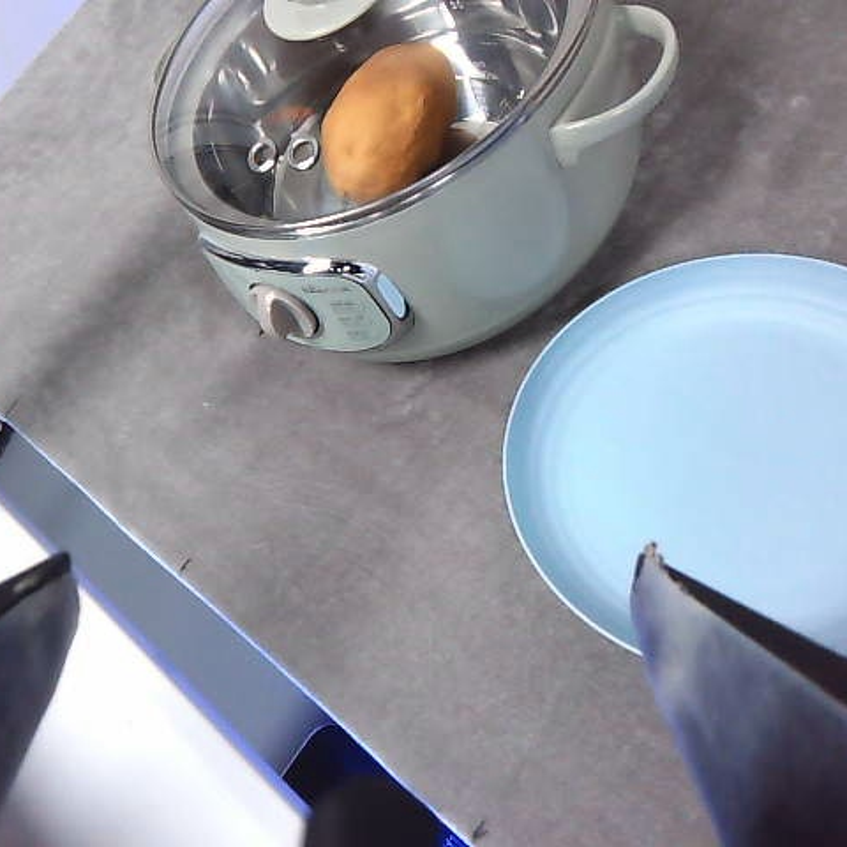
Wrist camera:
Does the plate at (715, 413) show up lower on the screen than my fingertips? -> No
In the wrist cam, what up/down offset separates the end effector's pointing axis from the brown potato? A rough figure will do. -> 0.07m up
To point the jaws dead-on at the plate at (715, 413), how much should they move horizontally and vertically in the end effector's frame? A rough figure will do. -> 0.17m to the right, then 0.06m down
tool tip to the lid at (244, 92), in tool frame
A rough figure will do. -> 0.07m to the left, then 0.08m up, then 0.39m forward
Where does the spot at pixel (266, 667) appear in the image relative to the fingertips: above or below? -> Below
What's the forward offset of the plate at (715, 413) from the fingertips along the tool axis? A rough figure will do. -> 0.24m
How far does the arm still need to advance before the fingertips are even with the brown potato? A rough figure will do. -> 0.33m
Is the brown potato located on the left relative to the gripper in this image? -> No
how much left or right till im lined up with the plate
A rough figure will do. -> 0.17m to the right
